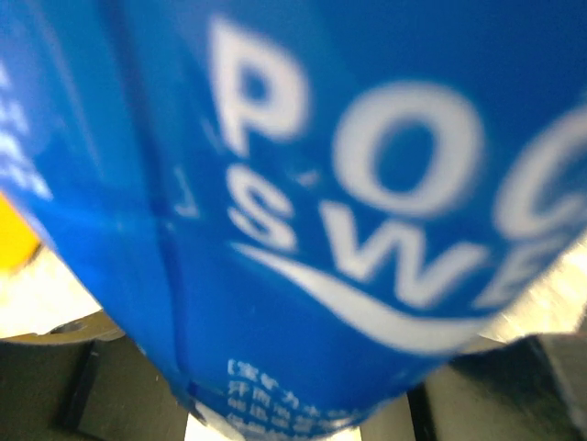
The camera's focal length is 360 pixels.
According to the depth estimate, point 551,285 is 23.7 cm from the camera.
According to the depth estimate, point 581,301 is 23.2 cm from the camera.
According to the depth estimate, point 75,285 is 30.0 cm from the camera.
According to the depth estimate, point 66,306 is 29.7 cm from the camera.
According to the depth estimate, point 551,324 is 23.2 cm from the camera.
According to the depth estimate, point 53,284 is 30.3 cm from the camera.
